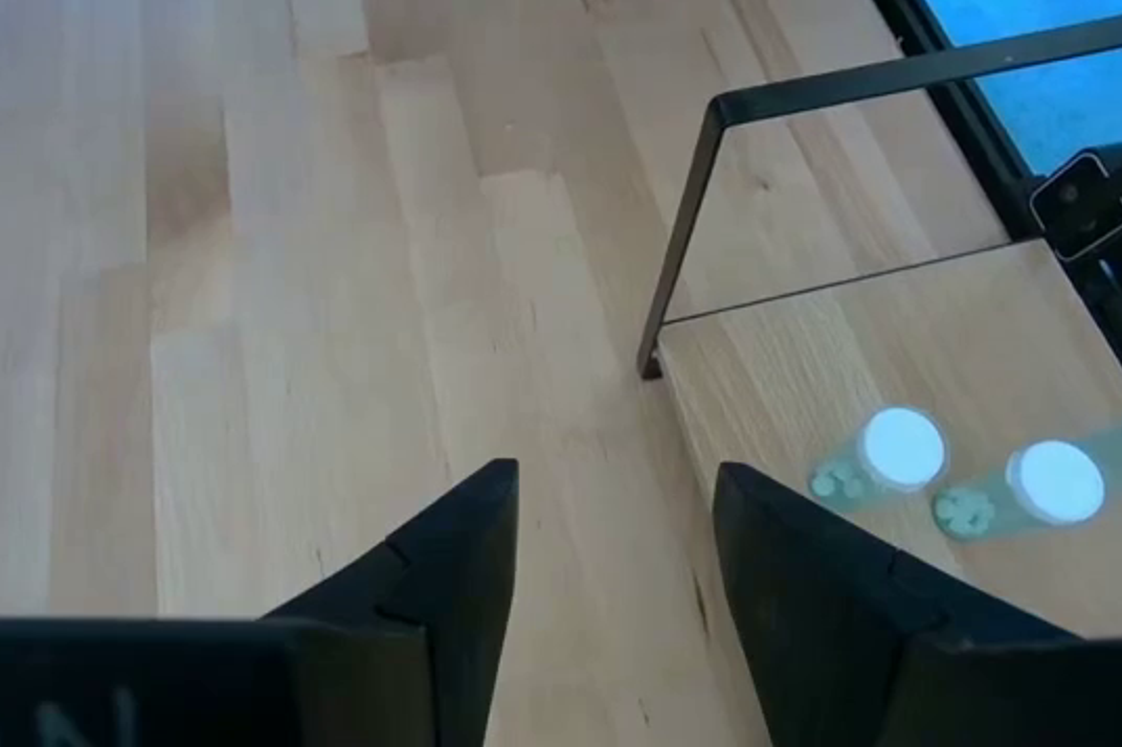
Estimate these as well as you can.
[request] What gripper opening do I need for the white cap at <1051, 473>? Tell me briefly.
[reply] 29 mm wide.
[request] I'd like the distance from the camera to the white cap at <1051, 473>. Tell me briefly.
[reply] The white cap at <1051, 473> sits about 220 mm away.
